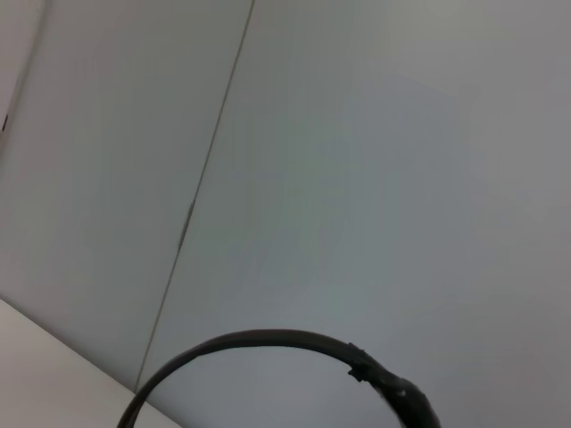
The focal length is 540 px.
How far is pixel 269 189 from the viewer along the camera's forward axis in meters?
0.516

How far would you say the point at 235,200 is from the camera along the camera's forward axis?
0.536 metres

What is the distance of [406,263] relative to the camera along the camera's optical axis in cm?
43.3

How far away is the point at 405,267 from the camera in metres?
0.433

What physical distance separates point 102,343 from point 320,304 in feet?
0.940

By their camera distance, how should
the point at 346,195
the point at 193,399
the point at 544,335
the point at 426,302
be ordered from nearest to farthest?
the point at 544,335 → the point at 426,302 → the point at 346,195 → the point at 193,399

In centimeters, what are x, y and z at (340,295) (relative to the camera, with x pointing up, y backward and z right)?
(-6.9, -46.1, 4.2)

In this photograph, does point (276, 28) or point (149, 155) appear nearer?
point (276, 28)

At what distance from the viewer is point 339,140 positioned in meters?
0.482

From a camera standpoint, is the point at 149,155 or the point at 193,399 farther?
the point at 149,155

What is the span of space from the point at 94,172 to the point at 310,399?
384mm

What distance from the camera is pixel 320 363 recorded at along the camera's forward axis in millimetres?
461

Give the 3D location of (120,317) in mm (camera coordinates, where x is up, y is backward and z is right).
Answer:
(-114, -602, -189)

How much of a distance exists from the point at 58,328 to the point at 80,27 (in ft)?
1.268

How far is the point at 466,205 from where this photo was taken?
0.415 meters

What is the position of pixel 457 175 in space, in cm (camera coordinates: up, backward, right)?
(3.1, -42.2, 12.9)

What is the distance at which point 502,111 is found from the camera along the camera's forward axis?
41.1cm

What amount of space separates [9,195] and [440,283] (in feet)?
1.998

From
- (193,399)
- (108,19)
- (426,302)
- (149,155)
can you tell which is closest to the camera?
(426,302)

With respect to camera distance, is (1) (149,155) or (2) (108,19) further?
(2) (108,19)

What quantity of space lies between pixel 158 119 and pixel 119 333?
24.2cm

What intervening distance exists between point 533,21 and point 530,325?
225mm

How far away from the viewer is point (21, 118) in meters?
0.759
